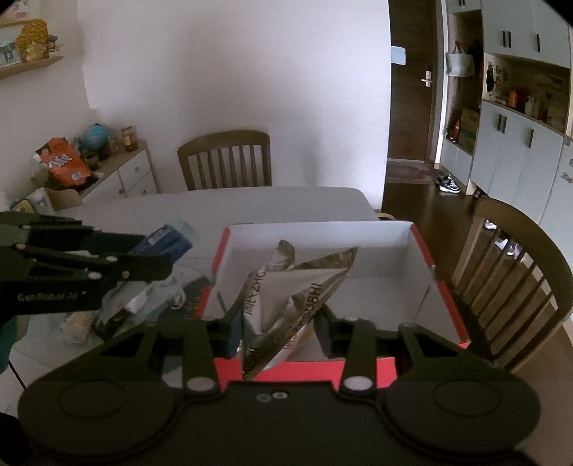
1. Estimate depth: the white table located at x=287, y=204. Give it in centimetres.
Approx. 63.4 cm
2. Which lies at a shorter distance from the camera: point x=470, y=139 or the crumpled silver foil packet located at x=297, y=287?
The crumpled silver foil packet located at x=297, y=287
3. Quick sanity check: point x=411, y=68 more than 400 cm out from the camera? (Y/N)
N
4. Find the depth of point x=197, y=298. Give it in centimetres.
Approx. 41.7 cm
